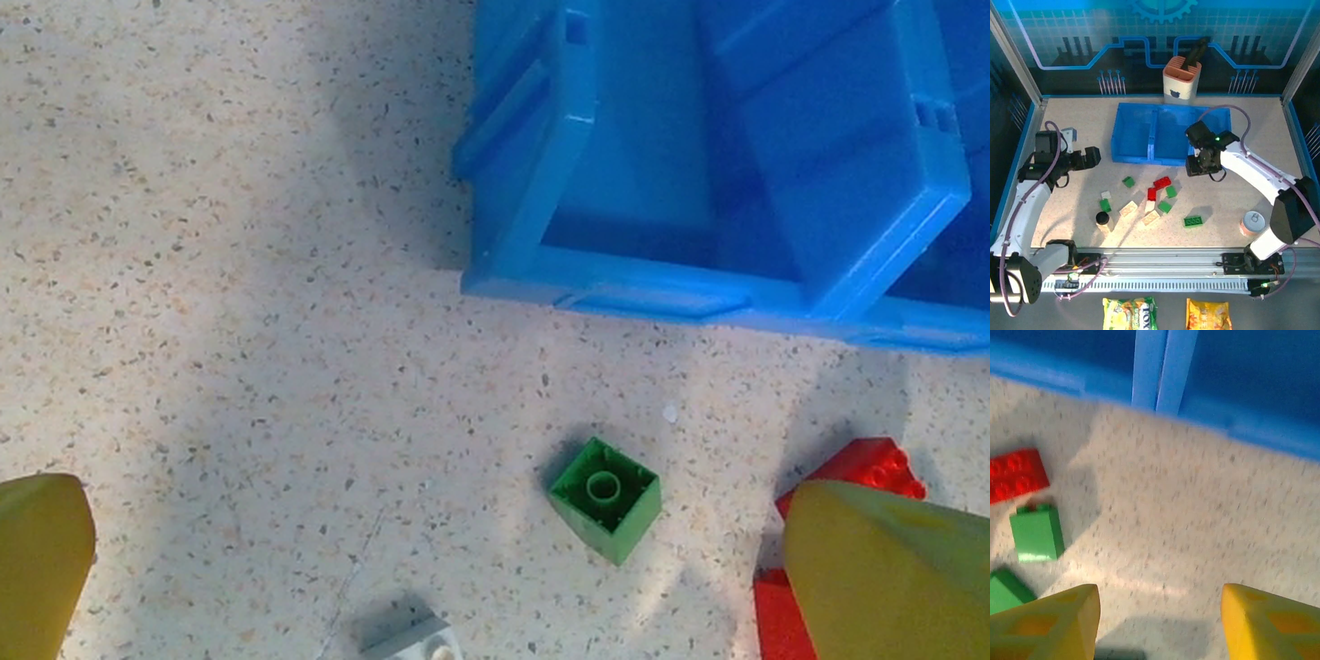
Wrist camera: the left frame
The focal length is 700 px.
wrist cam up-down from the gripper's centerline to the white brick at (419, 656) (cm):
down: 16.1
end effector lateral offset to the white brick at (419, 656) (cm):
left: 0.5
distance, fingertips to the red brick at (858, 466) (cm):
30.6
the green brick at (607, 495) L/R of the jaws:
right
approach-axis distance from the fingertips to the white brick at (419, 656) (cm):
8.6
